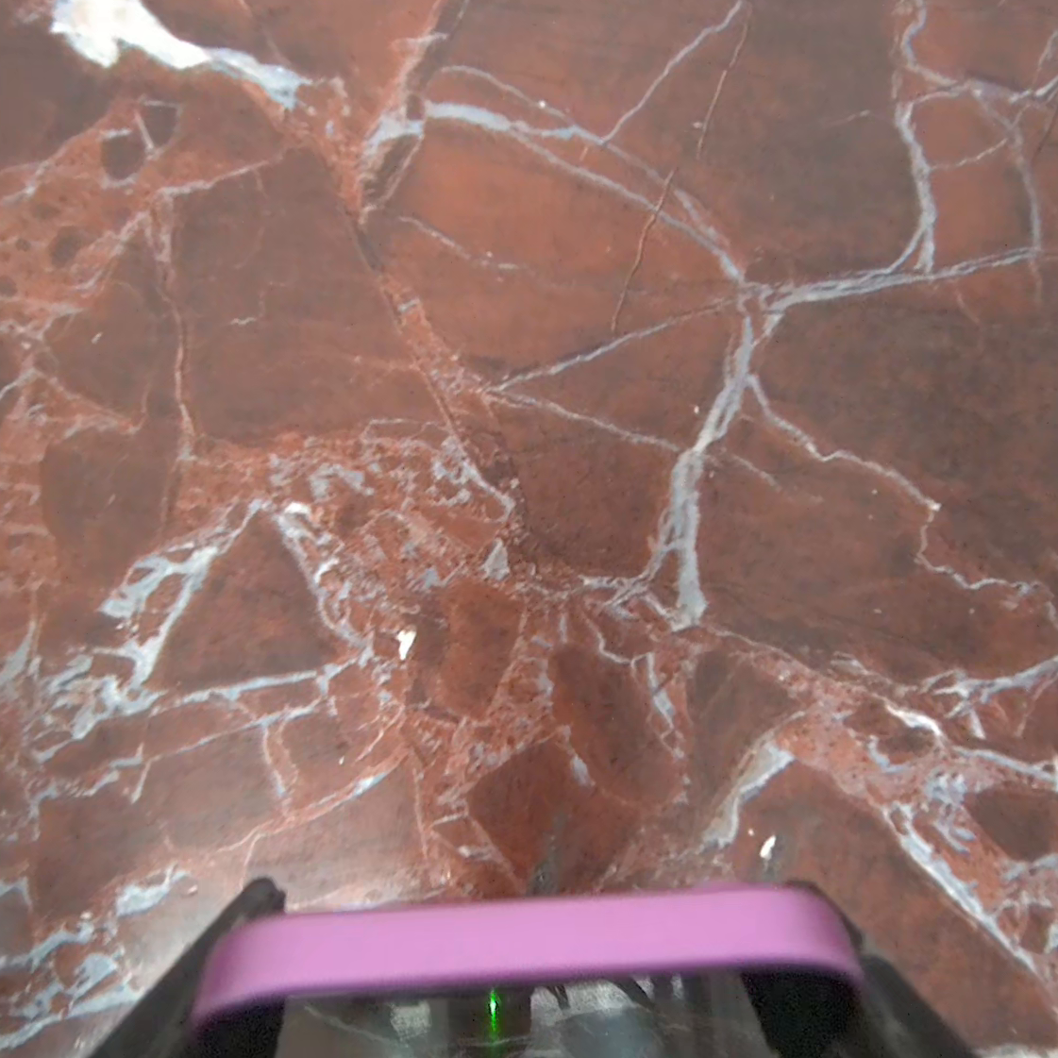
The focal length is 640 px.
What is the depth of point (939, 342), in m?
0.167
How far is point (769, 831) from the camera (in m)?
0.160
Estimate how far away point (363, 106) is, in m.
0.162
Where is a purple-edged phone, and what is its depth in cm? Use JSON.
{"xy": [396, 1038], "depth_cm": 15.2}
